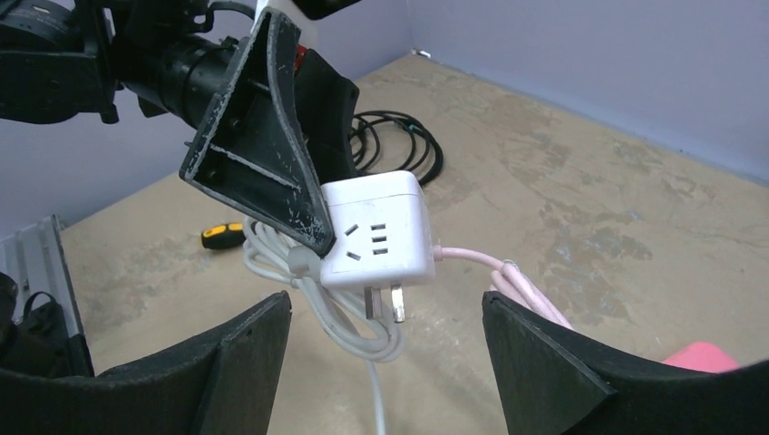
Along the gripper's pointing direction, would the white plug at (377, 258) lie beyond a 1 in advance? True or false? true
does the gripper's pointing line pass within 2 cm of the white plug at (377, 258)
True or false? false
